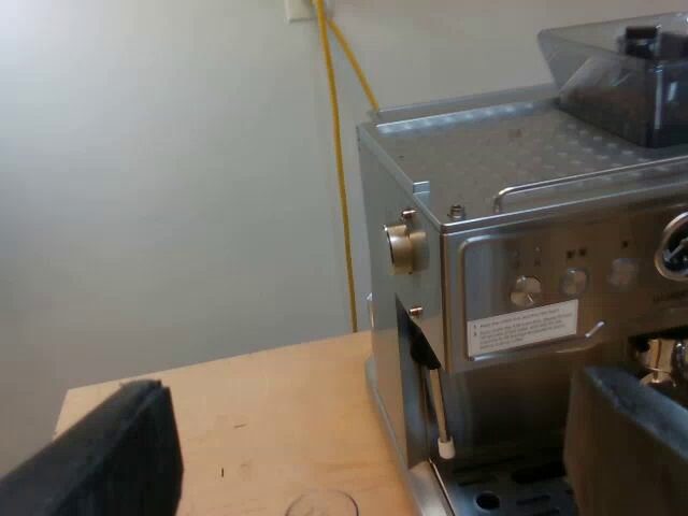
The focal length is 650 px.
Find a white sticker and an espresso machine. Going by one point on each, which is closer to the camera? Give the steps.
White sticker: pixel (524, 328), depth: about 38.5 cm
Espresso machine: pixel (516, 216), depth: about 35.0 cm
Comparison: 35.0 < 38.5
Closer: espresso machine
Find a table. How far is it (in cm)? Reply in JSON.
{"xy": [247, 398], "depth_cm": 75.9}
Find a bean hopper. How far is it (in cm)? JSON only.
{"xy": [629, 75], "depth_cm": 41.8}
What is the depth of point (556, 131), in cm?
47.3
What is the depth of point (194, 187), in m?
1.223
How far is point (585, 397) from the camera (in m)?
0.110
